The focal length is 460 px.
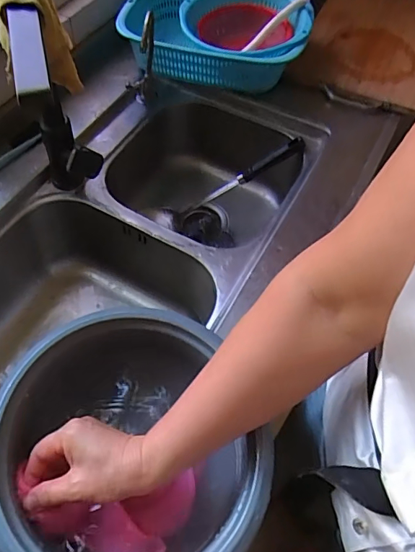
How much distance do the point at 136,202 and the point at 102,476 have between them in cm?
67.0

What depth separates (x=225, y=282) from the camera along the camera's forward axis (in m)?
0.673

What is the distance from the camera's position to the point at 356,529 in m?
0.373

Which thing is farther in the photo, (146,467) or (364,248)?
(146,467)

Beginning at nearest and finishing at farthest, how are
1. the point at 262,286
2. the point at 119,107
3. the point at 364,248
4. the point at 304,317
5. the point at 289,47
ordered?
1. the point at 364,248
2. the point at 304,317
3. the point at 262,286
4. the point at 289,47
5. the point at 119,107

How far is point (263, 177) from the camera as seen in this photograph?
0.869 metres

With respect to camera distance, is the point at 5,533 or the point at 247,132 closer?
the point at 5,533

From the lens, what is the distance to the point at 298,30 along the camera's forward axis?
802mm

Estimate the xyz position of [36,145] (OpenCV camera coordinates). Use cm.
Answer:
(-29.4, -22.4, 74.3)

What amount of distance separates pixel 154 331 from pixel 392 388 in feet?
0.793

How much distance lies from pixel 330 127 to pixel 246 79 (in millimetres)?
177

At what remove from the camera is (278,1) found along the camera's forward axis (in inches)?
33.99

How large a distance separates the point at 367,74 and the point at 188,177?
405 mm

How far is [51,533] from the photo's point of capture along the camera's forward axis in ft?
1.377

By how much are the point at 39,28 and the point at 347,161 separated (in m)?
0.550

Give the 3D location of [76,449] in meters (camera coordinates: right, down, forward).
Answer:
(-0.115, 0.150, 0.399)

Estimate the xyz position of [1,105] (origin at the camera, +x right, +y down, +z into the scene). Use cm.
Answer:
(-34.0, -28.1, 70.3)

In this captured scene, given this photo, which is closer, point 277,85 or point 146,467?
point 146,467

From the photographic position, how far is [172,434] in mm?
383

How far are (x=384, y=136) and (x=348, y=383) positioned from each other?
540mm

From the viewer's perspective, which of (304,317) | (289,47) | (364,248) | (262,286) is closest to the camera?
(364,248)

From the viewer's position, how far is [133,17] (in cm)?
84.1

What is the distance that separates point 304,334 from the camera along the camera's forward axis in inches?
14.14
